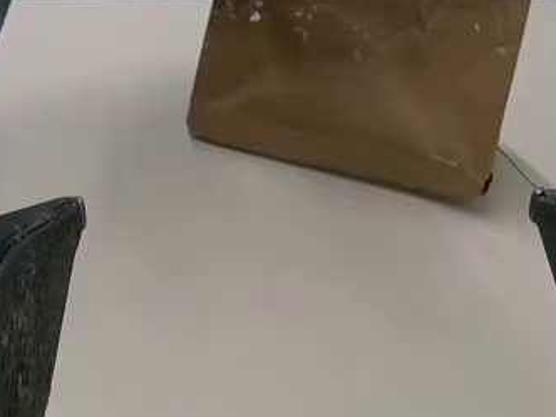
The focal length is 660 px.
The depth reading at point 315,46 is forty-one centimetres.
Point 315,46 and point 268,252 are fourteen centimetres apart.
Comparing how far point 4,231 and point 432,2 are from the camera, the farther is point 432,2.
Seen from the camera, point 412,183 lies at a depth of forty-two centimetres.
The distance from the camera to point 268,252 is thirty-seven centimetres.
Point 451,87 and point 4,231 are thirty-five centimetres apart.
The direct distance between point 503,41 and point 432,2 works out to five centimetres.
